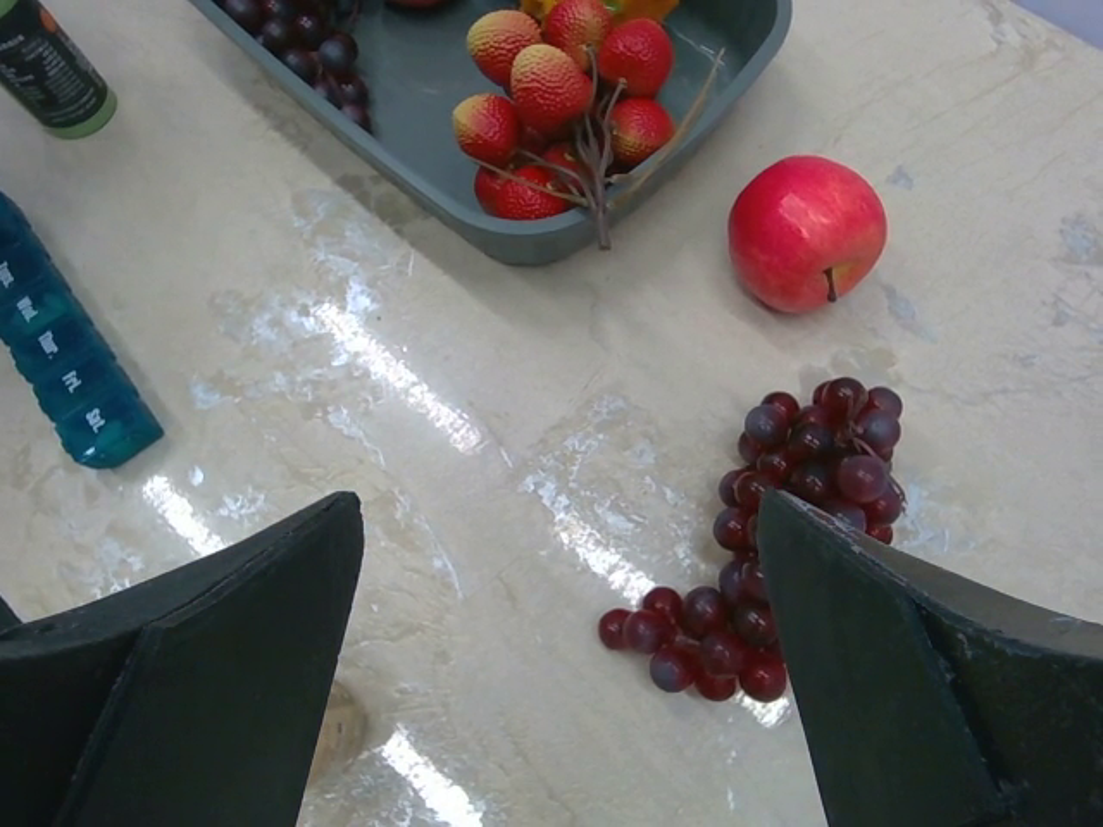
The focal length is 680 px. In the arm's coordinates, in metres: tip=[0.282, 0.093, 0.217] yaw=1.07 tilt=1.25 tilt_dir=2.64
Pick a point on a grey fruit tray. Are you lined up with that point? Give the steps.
Grey fruit tray: pixel (416, 64)
Going straight down, the gripper lands at: (566, 607)
Offset right in the image ≈ -0.099 m
Offset up in the image ≈ 0.350 m
Image right, in the arm's axes = (cos(yaw), sin(yaw)) = (cos(1.07), sin(1.07)) = (0.480, 0.877)
Image up, in the arm's axes = (-sin(yaw), cos(yaw)) = (-0.877, 0.480)
Move = offset right × image right + offset up × image up = -0.099 × (0.480, 0.877) + 0.350 × (-0.877, 0.480) = (-0.354, 0.081) m
Target = tip + move = (0.282, 0.093) + (-0.354, 0.081) = (-0.072, 0.174) m
Distance to move = √((-0.354)² + 0.081²) = 0.363 m
Lined up (within 0.02 m)? 0.363 ≥ 0.02, so no
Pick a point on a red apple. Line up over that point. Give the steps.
Red apple: pixel (805, 223)
Going straight down, the gripper lands at: (566, 607)
Offset right in the image ≈ 0.118 m
Offset up in the image ≈ 0.173 m
Image right, in the arm's axes = (cos(yaw), sin(yaw)) = (cos(1.07), sin(1.07)) = (0.480, 0.877)
Image up, in the arm's axes = (-sin(yaw), cos(yaw)) = (-0.877, 0.480)
Move = offset right × image right + offset up × image up = 0.118 × (0.480, 0.877) + 0.173 × (-0.877, 0.480) = (-0.095, 0.187) m
Target = tip + move = (0.282, 0.093) + (-0.095, 0.187) = (0.187, 0.280) m
Distance to move = √((-0.095)² + 0.187²) = 0.210 m
Lined up before moving (within 0.02 m)? 0.210 ≥ 0.02, so no
